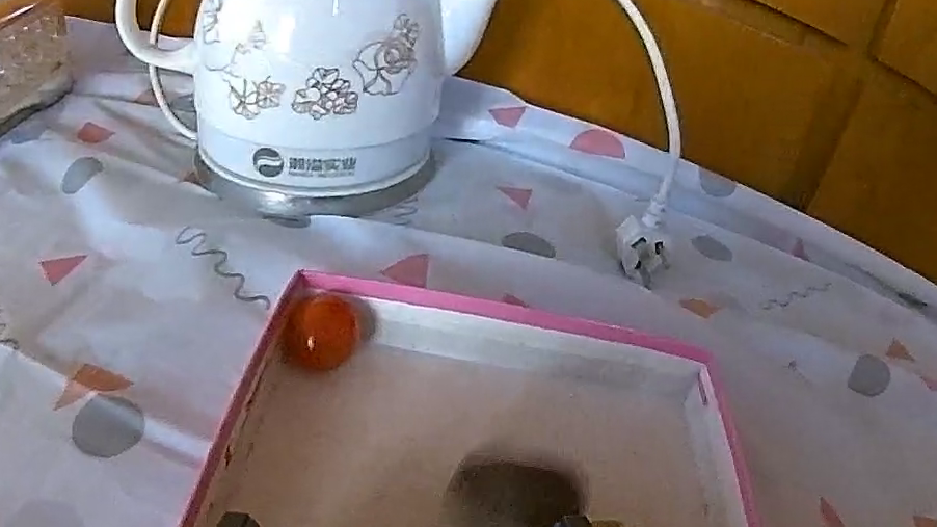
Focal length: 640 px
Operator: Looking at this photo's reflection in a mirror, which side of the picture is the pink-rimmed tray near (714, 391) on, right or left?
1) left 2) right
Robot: 1
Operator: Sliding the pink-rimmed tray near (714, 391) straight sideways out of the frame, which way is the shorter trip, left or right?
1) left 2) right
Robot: 2
